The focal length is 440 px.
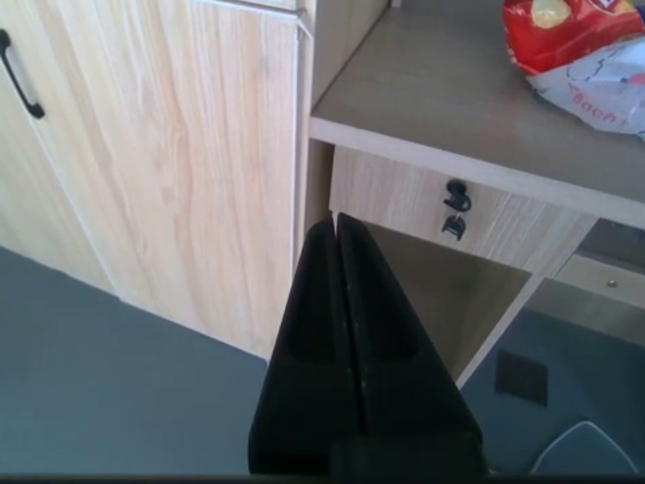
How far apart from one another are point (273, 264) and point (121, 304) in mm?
729

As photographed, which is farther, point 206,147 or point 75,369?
point 75,369

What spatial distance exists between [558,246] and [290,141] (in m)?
0.33

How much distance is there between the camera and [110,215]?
0.81m

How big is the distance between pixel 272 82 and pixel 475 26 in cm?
37.1

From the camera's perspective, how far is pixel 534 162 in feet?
1.53

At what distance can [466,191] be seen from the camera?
1.664 feet

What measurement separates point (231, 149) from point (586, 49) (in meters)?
0.42

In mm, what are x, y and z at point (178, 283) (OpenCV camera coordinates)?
(-306, 88, 907)

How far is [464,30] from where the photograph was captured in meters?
0.65

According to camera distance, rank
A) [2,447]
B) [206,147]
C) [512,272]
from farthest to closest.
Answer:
[2,447] > [512,272] > [206,147]

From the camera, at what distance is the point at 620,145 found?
1.612 ft

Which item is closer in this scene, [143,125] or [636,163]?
[636,163]

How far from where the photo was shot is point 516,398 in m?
1.09

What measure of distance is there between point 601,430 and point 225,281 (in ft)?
3.09

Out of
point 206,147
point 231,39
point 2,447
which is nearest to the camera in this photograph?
point 231,39

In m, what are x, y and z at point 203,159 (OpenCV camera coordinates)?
(-0.158, -0.108, 0.571)

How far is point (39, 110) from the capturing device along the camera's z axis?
65.7cm

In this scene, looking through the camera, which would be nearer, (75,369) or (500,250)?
(500,250)

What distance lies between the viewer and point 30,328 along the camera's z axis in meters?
1.16

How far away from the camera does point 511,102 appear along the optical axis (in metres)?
0.53

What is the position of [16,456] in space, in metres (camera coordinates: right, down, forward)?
(-0.701, 0.492, 0.940)

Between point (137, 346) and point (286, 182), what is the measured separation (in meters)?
0.83
